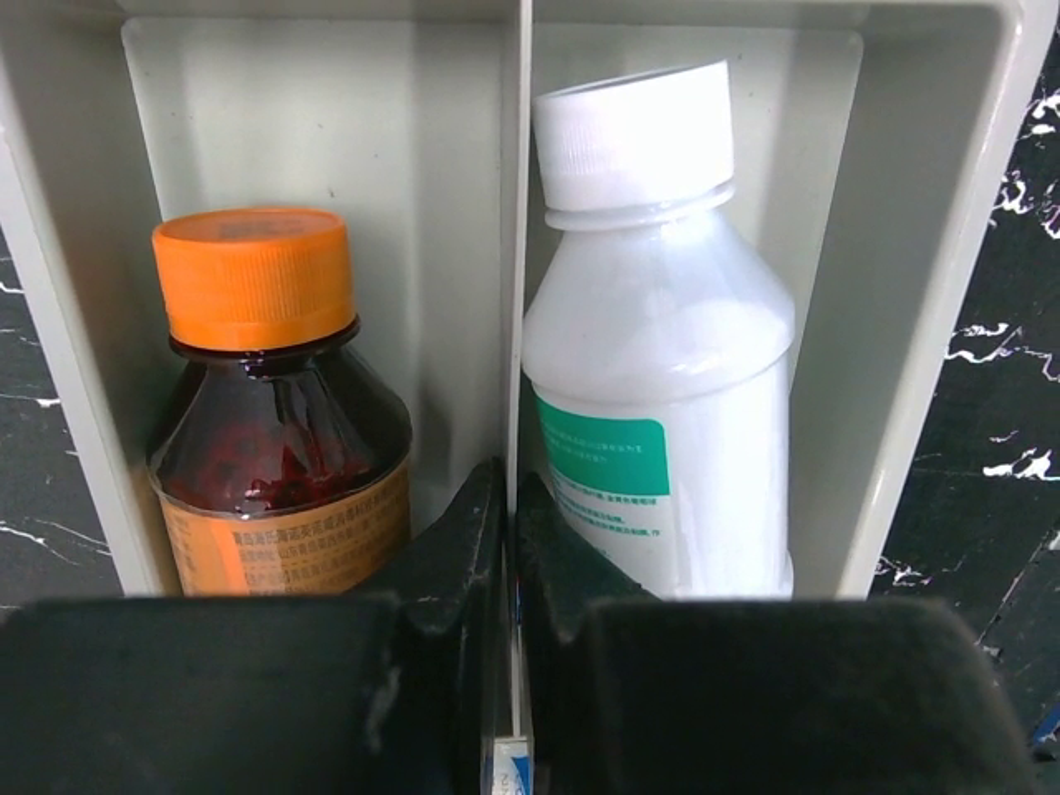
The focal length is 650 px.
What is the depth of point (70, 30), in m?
0.098
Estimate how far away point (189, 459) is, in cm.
10.3
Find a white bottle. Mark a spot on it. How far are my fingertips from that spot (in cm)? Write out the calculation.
Where the fingertips would meet: at (510, 484), depth ≈ 14.9 cm
White bottle: at (660, 323), depth ≈ 10.4 cm
Forward = object depth − fingertip depth = 10.4 − 14.9 = -4.5 cm
Right of the fingertips ≈ 2.4 cm
Down from the fingertips ≈ -3.1 cm
Straight-line distance = √(forward² + right² + down²) = √((-4.5)² + 2.4² + (-3.1)²) = 6.0 cm
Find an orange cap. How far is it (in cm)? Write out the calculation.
Location: (255, 280)
Edges: (162, 290), (349, 267)
Size in pixels = √((349 − 162)² + (290 − 267)²) = 188 px
True size ≈ 2.8 cm
Depth = focal length × true size / size in pixels = 650 × 2.8 / 188 = 9.7 cm
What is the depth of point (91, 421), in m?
0.108
